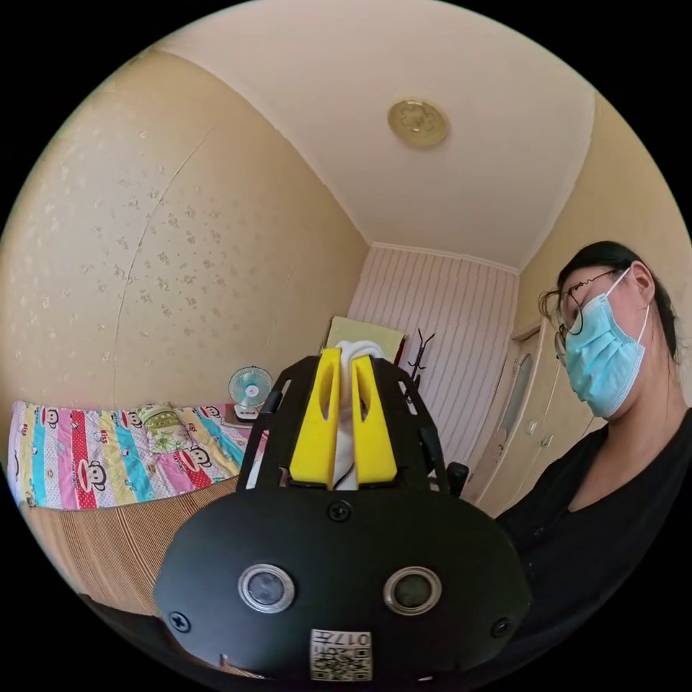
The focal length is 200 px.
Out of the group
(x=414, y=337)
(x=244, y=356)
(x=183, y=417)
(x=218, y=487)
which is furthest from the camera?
(x=414, y=337)

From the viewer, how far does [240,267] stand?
1.231 metres

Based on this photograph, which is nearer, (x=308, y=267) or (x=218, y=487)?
(x=218, y=487)

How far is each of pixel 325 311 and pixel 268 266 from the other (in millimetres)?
891

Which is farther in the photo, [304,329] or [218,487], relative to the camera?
[304,329]

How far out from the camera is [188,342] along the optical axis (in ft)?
3.416

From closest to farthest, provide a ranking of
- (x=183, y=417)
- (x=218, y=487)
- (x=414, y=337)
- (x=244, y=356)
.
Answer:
(x=218, y=487)
(x=183, y=417)
(x=244, y=356)
(x=414, y=337)

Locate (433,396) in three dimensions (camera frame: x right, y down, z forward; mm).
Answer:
(885, 453, 2015)

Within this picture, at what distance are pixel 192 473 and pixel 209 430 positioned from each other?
1.293 ft

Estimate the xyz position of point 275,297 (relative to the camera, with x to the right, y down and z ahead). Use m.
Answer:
(-0.616, -0.469, 1.584)

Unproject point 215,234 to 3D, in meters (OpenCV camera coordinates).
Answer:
(-0.852, -0.757, 0.990)

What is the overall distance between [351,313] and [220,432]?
1.938 metres

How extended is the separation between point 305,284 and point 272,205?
78.2 centimetres

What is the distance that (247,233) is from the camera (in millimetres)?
1176

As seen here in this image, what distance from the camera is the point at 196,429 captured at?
0.958 metres

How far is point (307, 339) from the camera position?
208.1cm

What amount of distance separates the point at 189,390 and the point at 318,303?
4.736 feet

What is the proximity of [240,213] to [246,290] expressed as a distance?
0.555 metres

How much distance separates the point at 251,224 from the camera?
1.179 metres

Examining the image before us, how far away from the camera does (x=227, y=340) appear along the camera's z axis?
51.25 inches

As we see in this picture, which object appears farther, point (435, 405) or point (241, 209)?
point (435, 405)

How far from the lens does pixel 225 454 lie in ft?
2.912

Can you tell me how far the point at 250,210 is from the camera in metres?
1.122
